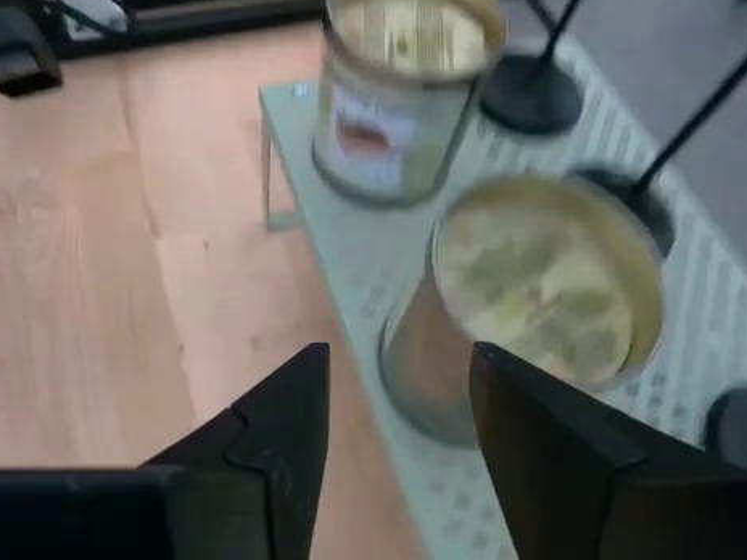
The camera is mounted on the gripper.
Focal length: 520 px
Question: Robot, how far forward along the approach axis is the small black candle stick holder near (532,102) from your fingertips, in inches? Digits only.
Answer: 8.6

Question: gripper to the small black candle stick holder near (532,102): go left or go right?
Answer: right

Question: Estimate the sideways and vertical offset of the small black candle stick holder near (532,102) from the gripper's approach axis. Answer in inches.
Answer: 3.8 right; 1.7 up

